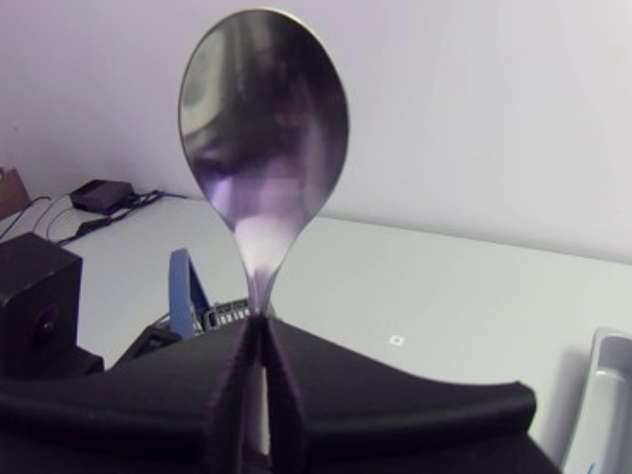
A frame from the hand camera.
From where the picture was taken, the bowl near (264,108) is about 0.083m away.
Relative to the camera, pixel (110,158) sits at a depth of 1.127m.
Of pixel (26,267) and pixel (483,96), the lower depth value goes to pixel (26,267).
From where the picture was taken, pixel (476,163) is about 0.605m away.
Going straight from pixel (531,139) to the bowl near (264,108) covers 0.587m.
